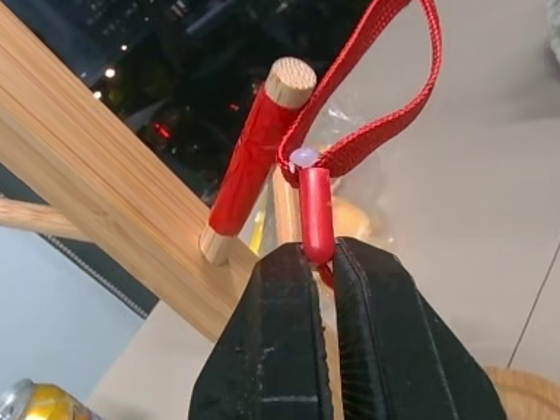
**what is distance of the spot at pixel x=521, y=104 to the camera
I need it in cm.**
42.1

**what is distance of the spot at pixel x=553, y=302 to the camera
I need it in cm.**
28.7

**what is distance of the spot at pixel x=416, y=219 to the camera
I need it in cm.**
41.0

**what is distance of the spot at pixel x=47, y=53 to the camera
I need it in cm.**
13.2

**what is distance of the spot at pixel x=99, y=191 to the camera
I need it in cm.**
13.9

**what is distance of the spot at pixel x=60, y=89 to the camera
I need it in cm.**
13.4

